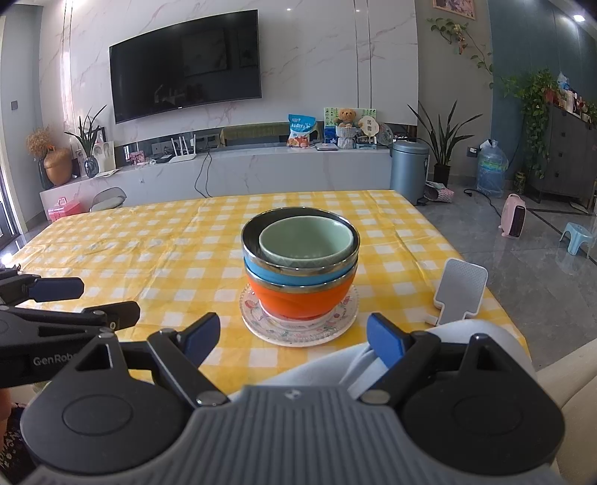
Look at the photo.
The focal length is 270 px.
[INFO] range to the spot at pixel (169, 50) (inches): 59
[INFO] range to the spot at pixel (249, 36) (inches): 59
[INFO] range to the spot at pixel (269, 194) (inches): 29
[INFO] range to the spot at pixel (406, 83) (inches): 68
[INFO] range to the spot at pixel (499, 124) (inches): 71
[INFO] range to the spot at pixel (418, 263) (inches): 17
